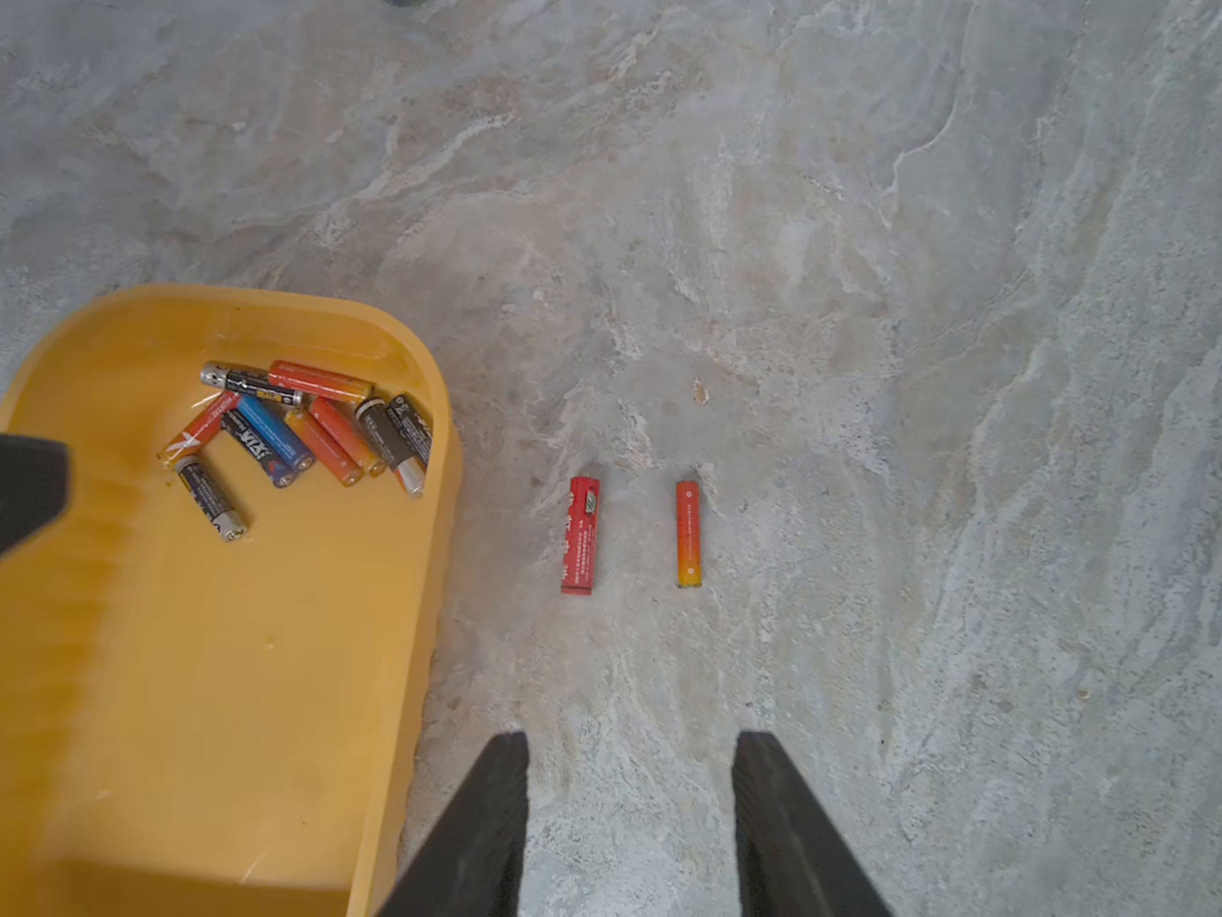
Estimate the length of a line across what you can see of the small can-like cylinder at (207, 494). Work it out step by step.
Real span ≈ 4.6 cm
Endpoints: (182, 458), (238, 537)
Span in the image = √((238 − 182)² + (537 − 458)²) = 97 px
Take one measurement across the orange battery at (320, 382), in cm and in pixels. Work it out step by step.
Real span ≈ 4.8 cm
Endpoints: (268, 370), (370, 395)
Span in the image = √((370 − 268)² + (395 − 370)²) = 105 px
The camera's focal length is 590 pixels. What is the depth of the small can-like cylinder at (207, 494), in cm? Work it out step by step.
Depth = focal length × real span / span in the image = 590 × 4.6 / 97 = 28.0 cm
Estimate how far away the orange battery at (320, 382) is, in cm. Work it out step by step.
Depth = focal length × real span / span in the image = 590 × 4.8 / 105 = 27.0 cm
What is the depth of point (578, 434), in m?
0.286
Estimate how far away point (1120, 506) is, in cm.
27.4
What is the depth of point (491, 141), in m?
0.328
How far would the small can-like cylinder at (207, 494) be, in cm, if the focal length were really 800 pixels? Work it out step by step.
Depth = focal length × real span / span in the image = 800 × 4.6 / 97 = 37.9 cm
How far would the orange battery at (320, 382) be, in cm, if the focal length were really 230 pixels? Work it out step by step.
Depth = focal length × real span / span in the image = 230 × 4.8 / 105 = 10.5 cm
